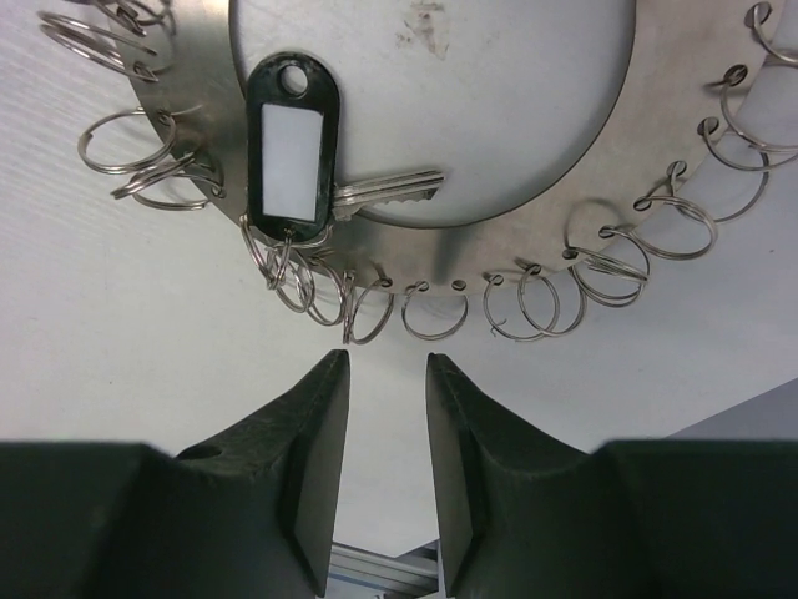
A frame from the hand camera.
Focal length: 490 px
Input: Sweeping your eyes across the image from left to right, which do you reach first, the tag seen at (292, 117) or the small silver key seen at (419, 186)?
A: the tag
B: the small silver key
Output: A
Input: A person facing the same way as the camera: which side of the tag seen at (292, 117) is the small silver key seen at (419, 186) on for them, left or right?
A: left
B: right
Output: B
